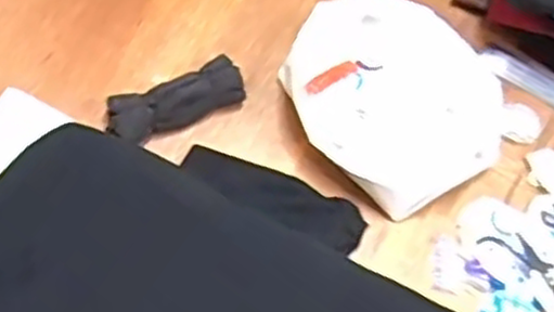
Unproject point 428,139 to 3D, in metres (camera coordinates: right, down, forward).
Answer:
(0.136, -0.014, 0.740)

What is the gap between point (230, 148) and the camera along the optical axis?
28.32 inches

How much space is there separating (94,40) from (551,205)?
1.459 feet

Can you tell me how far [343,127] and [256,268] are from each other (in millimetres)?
204

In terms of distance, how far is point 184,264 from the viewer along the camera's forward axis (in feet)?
1.878

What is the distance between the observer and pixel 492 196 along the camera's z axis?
726 mm

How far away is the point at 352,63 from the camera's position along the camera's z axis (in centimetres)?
75.9

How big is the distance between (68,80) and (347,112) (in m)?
0.262

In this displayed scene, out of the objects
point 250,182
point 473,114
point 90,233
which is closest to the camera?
point 90,233

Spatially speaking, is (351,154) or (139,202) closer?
(139,202)

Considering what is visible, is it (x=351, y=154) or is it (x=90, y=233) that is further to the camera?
(x=351, y=154)

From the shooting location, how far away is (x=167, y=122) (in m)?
0.699

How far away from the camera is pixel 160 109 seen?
697mm

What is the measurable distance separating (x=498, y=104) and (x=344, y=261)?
244 mm

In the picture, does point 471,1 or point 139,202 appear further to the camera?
point 471,1

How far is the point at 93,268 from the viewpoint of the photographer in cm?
56.2

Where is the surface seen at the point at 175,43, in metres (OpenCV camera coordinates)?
(-0.099, -0.108, 0.763)

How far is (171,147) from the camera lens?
71.2 centimetres

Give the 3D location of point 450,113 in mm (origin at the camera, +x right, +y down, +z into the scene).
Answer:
(156, -38, 749)

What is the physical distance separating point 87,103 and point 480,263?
382 millimetres

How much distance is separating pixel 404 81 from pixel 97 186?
31.6cm

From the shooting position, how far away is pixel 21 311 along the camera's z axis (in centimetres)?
53.3

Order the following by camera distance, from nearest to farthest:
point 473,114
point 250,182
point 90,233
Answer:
1. point 90,233
2. point 250,182
3. point 473,114
